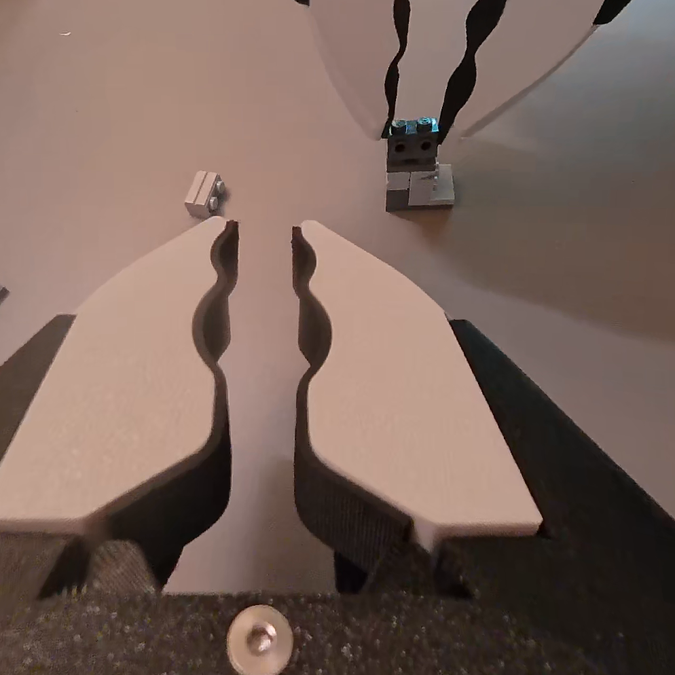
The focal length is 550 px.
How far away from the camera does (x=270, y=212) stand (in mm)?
206

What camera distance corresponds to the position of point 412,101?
0.223 metres

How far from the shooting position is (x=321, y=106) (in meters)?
0.225

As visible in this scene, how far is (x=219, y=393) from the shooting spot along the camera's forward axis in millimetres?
80

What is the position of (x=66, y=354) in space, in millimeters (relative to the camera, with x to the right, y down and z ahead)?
(-43, 2, 81)

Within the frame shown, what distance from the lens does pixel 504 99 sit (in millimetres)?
145

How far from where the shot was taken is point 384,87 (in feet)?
0.472

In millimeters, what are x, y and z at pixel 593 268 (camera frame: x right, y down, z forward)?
(82, -25, 191)

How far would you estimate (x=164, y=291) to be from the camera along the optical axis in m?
0.096

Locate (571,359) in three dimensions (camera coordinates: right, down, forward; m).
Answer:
(0.069, 0.004, 0.180)

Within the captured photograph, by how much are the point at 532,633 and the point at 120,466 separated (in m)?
0.047

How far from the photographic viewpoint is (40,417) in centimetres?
7.2

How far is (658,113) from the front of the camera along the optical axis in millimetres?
213
